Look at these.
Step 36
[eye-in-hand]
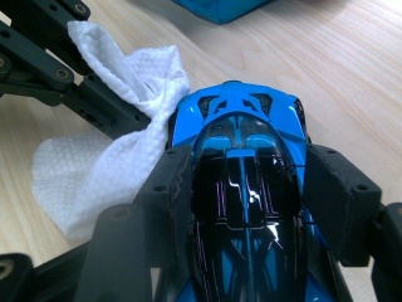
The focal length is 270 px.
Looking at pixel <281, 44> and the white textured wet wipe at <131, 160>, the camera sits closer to the white textured wet wipe at <131, 160>.
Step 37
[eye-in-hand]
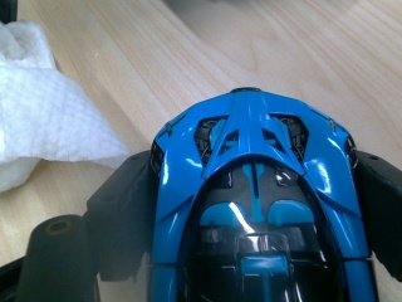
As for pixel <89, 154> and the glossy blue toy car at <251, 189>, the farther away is pixel <89, 154>.
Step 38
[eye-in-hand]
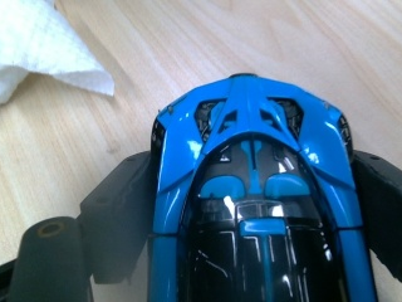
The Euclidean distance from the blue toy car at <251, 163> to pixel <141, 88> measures 0.077 m.
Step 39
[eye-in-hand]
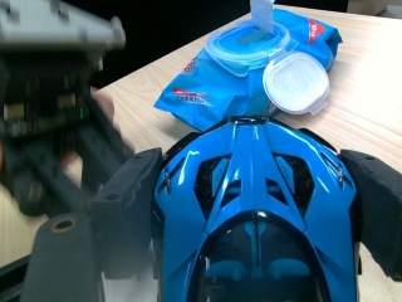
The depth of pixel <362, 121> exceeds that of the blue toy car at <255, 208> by 0.192 m.
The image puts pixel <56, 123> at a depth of 0.160 m.
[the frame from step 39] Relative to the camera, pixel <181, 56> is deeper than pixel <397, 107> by 0.262 m.
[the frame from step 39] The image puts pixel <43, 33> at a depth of 0.130 m.
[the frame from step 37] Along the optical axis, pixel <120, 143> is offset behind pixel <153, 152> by 0.025 m.
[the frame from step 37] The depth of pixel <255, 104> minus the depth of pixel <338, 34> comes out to -0.054 m.
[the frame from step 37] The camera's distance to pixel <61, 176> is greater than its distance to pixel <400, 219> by 0.063 m.
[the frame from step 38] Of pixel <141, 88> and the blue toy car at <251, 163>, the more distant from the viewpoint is pixel <141, 88>.
